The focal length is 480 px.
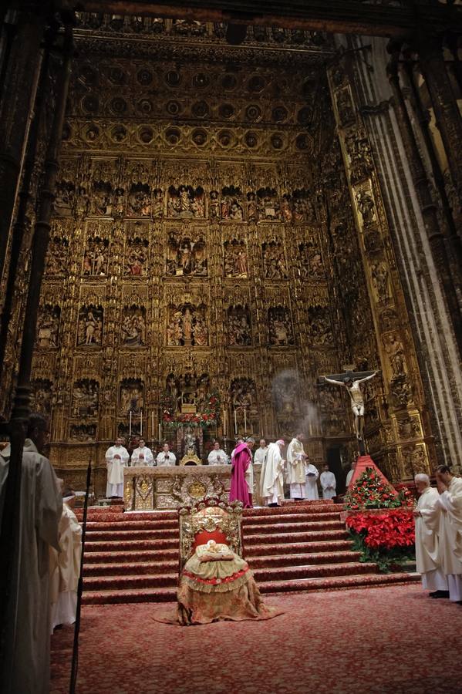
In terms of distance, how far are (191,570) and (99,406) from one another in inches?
419

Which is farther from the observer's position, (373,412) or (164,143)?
(164,143)

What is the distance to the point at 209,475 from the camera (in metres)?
11.6

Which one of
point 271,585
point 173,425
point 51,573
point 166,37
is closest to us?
point 51,573

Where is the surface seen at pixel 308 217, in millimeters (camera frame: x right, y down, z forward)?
(3100, -5193, 19266)

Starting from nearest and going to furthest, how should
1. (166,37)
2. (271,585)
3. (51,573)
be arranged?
1. (51,573)
2. (271,585)
3. (166,37)

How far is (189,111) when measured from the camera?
19.5 meters

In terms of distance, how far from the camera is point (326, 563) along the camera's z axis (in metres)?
8.23

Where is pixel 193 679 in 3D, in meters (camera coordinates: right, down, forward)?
(-0.27, 2.40, 3.46)

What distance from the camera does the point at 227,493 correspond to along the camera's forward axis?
24.5 ft

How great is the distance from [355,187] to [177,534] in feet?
37.3

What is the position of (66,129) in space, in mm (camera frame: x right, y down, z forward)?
(-6406, -8496, 18688)

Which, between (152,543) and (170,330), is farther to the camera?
(170,330)

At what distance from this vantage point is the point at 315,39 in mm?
17984

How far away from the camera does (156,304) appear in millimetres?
17219

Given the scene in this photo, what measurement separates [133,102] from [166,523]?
16605 millimetres

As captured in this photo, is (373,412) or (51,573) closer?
(51,573)

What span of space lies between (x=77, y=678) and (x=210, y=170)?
60.8 feet

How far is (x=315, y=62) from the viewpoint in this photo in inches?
703

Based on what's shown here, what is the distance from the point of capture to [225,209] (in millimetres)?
19172

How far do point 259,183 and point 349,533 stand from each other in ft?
48.2

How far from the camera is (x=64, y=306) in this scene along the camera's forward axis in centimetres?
1666

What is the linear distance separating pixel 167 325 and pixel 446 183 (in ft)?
32.7
